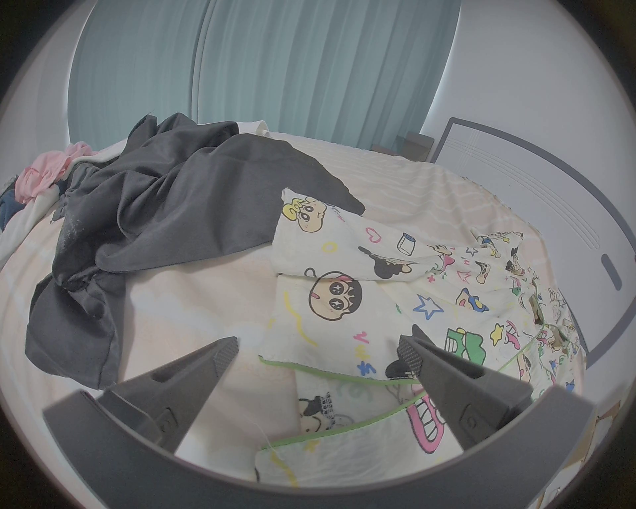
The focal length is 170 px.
Q: From this vantage point, how far off is pixel (271, 167)? A rough figure will do.
A: It's 18 centimetres away.
Q: Which one is closer to the lens, pixel (287, 313) or pixel (367, 124), in this image?
A: That would be pixel (287, 313).
Q: What distance is pixel (410, 261) from the camera at? A rough figure will do.
A: Estimated at 16 centimetres.
Q: Of the two, pixel (382, 123) and pixel (394, 306), which one is farther back?
A: Pixel (382, 123) is the farther one.
Q: Estimate depth: pixel (237, 259). A rough figure will do.
A: I'd estimate 13 centimetres.
Q: In the actual world, pixel (410, 261) is how far from pixel (237, 259)? A rough figure will do.
A: My estimate is 16 centimetres.
